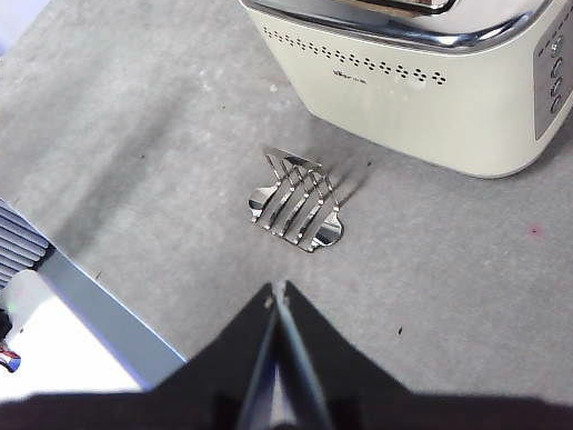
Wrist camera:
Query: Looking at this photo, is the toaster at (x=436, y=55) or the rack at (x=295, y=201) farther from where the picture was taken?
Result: The rack.
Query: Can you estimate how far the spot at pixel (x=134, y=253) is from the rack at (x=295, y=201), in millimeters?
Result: About 202mm.
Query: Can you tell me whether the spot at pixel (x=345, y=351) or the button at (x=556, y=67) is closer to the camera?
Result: The spot at pixel (x=345, y=351).
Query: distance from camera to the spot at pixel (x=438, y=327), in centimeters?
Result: About 40.4cm.
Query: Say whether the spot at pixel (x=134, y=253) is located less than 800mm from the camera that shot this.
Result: Yes.
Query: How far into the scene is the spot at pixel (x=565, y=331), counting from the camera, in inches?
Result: About 14.5in.
